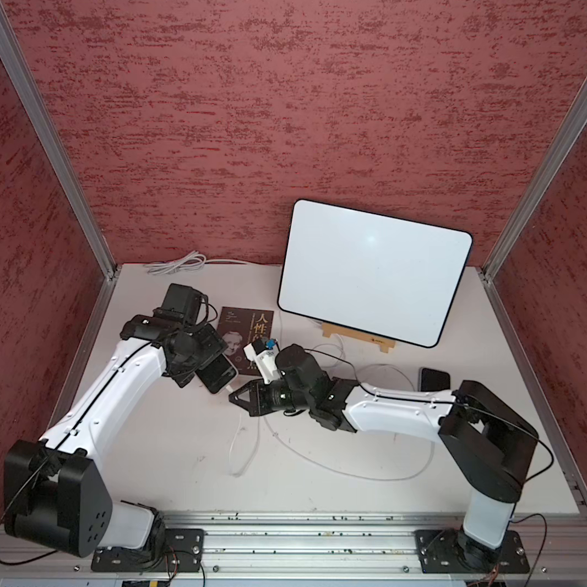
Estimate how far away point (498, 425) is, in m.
0.514
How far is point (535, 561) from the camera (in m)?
0.724
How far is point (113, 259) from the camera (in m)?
1.253
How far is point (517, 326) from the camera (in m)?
1.141
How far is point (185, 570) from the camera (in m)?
0.727
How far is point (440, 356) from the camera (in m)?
1.038
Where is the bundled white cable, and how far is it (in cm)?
(191, 261), 121.8 cm
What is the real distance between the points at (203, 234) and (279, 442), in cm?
62.8
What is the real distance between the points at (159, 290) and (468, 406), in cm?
91.2
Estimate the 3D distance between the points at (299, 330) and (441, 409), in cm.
58.6
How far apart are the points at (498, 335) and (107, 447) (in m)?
1.026
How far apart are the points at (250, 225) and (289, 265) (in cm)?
21.9
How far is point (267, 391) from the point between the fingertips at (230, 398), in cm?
11.2
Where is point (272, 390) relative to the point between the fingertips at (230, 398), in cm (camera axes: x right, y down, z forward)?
8.9, -3.4, -7.4
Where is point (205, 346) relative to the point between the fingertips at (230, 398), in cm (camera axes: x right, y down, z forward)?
-3.8, -11.5, -6.8
